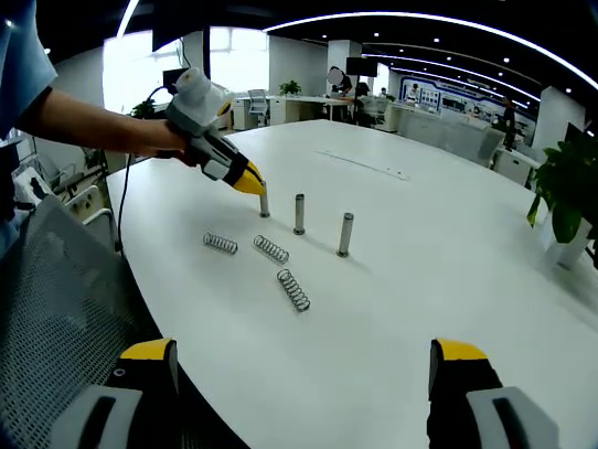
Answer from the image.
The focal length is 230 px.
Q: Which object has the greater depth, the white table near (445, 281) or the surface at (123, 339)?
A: white table near (445, 281)
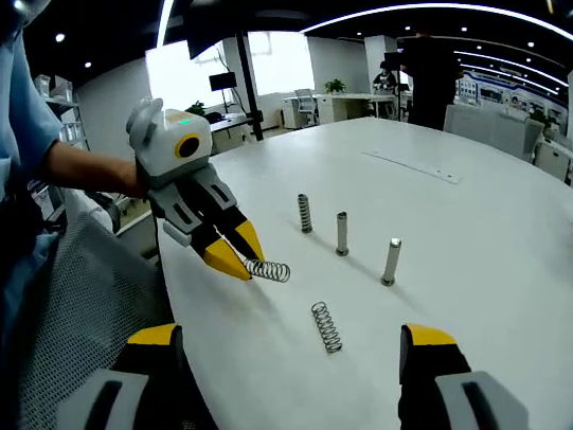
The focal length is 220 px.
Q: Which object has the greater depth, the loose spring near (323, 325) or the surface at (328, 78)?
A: surface at (328, 78)
